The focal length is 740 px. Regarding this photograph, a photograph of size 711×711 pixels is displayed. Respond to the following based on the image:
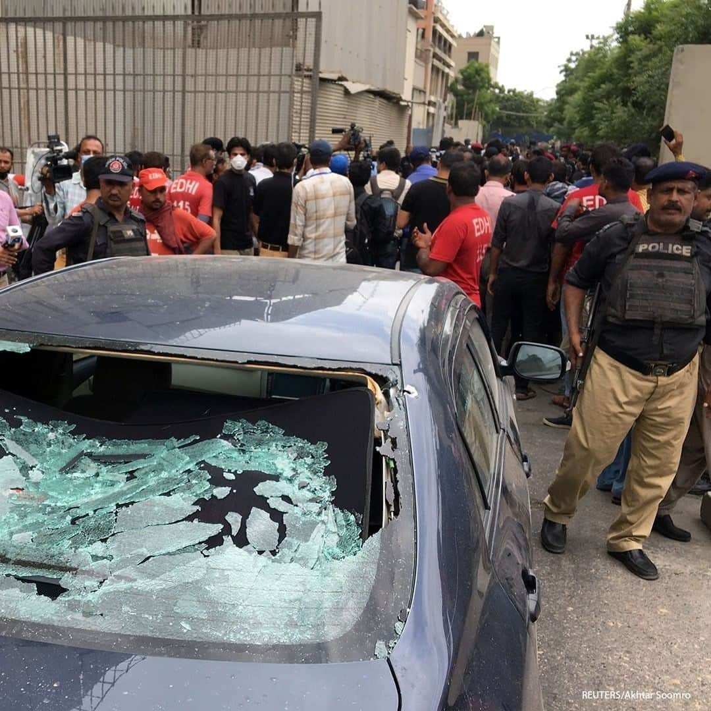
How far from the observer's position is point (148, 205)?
4.67 metres

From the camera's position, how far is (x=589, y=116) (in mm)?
23641

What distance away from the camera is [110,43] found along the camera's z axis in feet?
30.7

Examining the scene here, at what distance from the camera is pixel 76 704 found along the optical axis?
1.09 meters

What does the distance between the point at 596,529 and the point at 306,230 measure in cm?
304

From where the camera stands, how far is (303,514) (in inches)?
65.6

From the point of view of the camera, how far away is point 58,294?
2.11 meters

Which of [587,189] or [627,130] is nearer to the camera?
[587,189]

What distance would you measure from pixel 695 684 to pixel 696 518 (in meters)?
1.52

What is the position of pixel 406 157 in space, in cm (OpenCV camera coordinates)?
(76, -297, 1101)

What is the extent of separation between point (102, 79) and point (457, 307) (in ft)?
29.3

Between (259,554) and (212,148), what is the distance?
660 centimetres

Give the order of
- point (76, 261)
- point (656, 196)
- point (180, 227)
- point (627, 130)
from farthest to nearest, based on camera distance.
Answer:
point (627, 130) → point (180, 227) → point (76, 261) → point (656, 196)

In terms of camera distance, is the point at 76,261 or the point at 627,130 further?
the point at 627,130

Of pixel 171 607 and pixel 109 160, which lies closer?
pixel 171 607

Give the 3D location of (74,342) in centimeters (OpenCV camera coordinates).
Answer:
(-71, -3, 186)

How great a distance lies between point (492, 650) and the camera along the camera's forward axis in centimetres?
140

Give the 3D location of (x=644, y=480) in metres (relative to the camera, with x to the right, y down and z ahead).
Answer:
(1.33, 0.58, 3.38)

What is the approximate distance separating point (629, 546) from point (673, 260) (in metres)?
1.36

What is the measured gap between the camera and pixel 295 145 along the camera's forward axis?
713 centimetres

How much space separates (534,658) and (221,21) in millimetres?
8753

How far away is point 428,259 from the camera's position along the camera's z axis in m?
4.73

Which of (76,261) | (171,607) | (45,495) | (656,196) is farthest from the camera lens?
(76,261)
